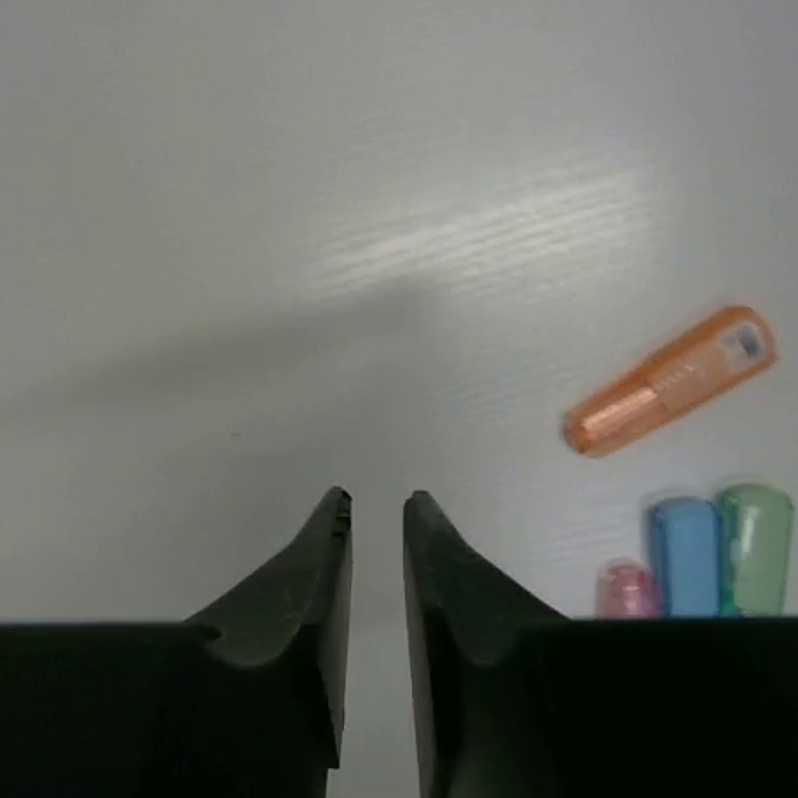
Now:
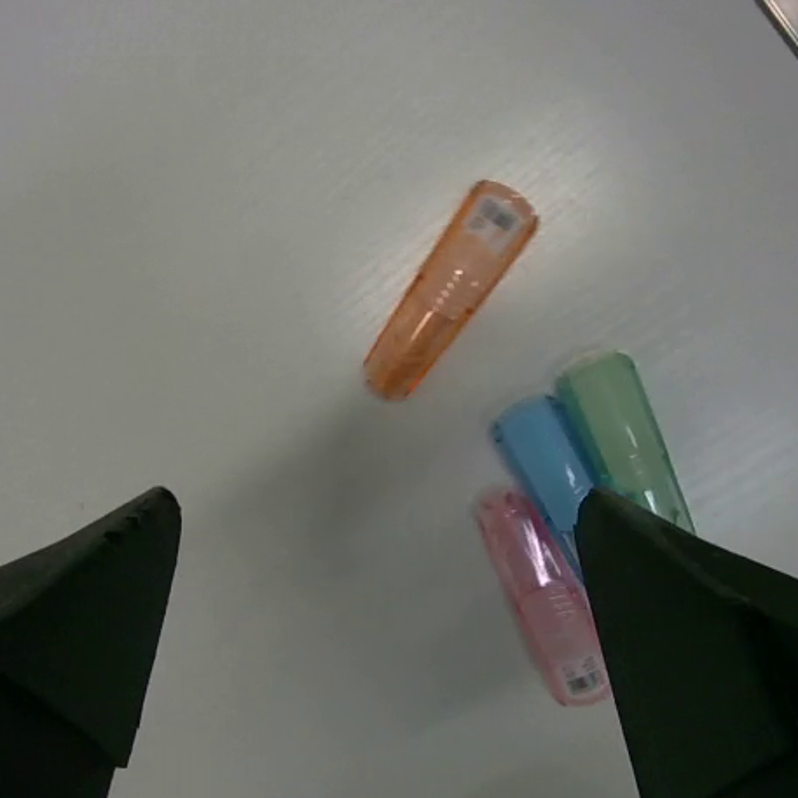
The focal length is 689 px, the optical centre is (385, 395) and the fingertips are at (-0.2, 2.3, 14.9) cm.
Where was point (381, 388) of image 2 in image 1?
[579, 442]
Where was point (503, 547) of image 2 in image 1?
[611, 608]
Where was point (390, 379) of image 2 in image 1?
[593, 440]
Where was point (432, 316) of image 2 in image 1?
[653, 399]
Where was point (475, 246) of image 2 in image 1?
[719, 359]
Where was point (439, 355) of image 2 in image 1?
[643, 433]
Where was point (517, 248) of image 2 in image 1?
[749, 373]
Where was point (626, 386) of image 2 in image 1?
[779, 522]
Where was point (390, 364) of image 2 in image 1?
[601, 426]
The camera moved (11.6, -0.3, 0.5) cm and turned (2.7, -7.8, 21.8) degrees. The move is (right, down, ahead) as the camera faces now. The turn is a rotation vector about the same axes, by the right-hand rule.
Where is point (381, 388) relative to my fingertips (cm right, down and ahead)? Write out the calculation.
In image 1: (579, 442)
Lens distortion: small
With the camera's turn undone = (579, 442) rotated by (-2.7, 7.8, -21.8) degrees = (693, 379)
Disparity in x = 693 - 381 = 312 px
Pixels from centre = 693 - 385 = 308 px
Depth = (focal length * move right - pixels from centre * move ahead) / disparity = (689 * 11.6 - 308 * 0.5) / 312 = (7992.4 - 154) / 312 = 7838.4 / 312 = 25.1 cm
Right of the camera = (x - centre x) * depth / focal length = (381 - 385) * 25.1 / 689 = -0.1 cm
Down from the camera = (y - centre y) * depth / focal length = (388 - 395) * 25.1 / 689 = -0.3 cm
Offset = (right, down, depth) - fingertips = (-0.1, -0.3, 25.1) - (-0.2, 2.3, 14.9) = (0.1, -2.6, 10.2) cm
Between the fingers? no
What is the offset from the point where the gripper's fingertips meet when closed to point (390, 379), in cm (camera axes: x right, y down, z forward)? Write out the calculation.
In image 1: (593, 440)
Lens distortion: small
With the camera's turn undone = (593, 440) rotated by (-2.7, 7.8, -21.8) degrees = (707, 372)
Disparity in x = 707 - 390 = 317 px
Pixels from centre = 707 - 385 = 322 px
Depth = (focal length * move right - pixels from centre * move ahead) / disparity = (689 * 11.6 - 322 * 0.5) / 317 = (7992.4 - 161) / 317 = 7831.4 / 317 = 24.7 cm
Right of the camera = (x - centre x) * depth / focal length = (390 - 385) * 24.7 / 689 = 0.2 cm
Down from the camera = (y - centre y) * depth / focal length = (379 - 395) * 24.7 / 689 = -0.6 cm
Offset = (right, down, depth) - fingertips = (0.2, -0.6, 24.7) - (-0.2, 2.3, 14.9) = (0.4, -2.9, 9.8) cm
Between the fingers? no
